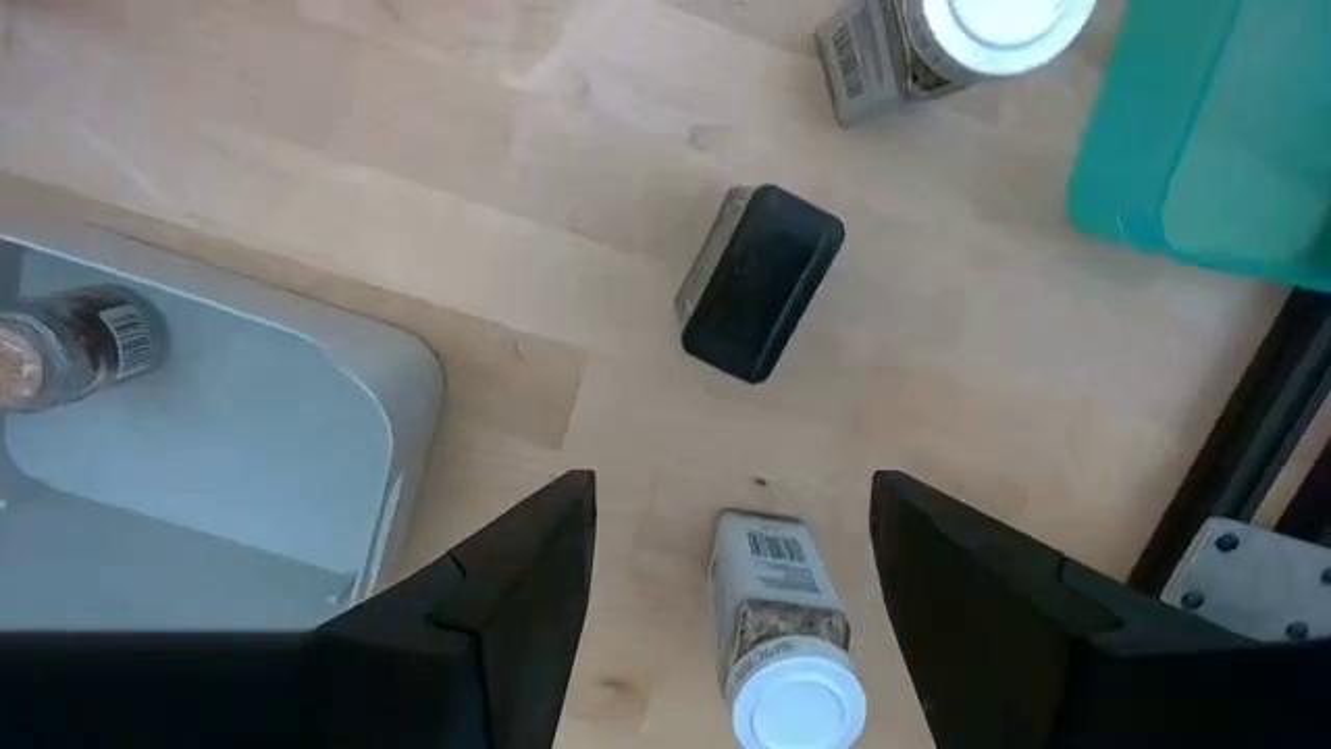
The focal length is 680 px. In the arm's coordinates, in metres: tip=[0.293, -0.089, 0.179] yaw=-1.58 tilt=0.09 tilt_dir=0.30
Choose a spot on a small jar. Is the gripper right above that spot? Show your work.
Small jar: pixel (793, 689)
Spot straight below the gripper: (712, 346)
Offset right in the image ≈ 0.028 m
Offset up in the image ≈ -0.108 m
Image right, in the arm's axes = (cos(yaw), sin(yaw)) = (cos(-1.58), sin(-1.58)) = (-0.009, -1.000)
Image up, in the arm's axes = (-sin(yaw), cos(yaw)) = (1.000, -0.009)
Move = offset right × image right + offset up × image up = 0.028 × (-0.009, -1.000) + (-0.108) × (1.000, -0.009) = (-0.108, -0.027) m
Target = tip + move = (0.293, -0.089) + (-0.108, -0.027) = (0.185, -0.116) m
Length of the move = √((-0.108)² + (-0.027)²) = 0.111 m
Lined up (within 0.02 m)? 0.111 ≥ 0.02, so no
